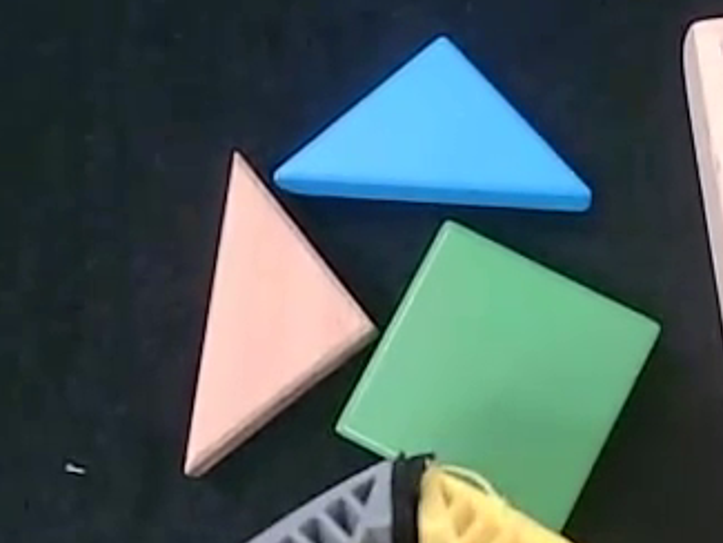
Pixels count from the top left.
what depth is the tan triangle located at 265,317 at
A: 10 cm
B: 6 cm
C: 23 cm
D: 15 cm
D: 15 cm
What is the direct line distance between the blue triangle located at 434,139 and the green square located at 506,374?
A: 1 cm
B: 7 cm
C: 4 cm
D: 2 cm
C: 4 cm
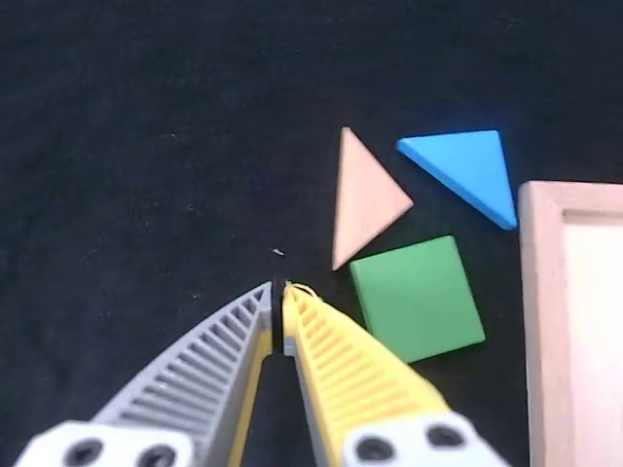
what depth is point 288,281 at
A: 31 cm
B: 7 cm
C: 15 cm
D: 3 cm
C: 15 cm
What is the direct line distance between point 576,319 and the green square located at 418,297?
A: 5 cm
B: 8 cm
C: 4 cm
A: 5 cm
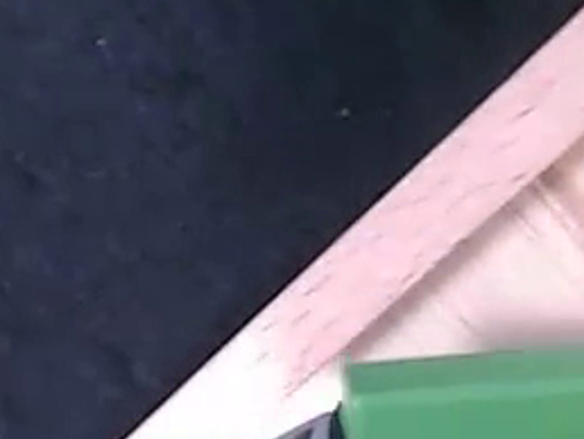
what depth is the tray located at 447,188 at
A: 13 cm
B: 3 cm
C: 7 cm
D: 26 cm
A: 13 cm
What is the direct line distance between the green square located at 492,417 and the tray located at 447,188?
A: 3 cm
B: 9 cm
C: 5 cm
A: 3 cm
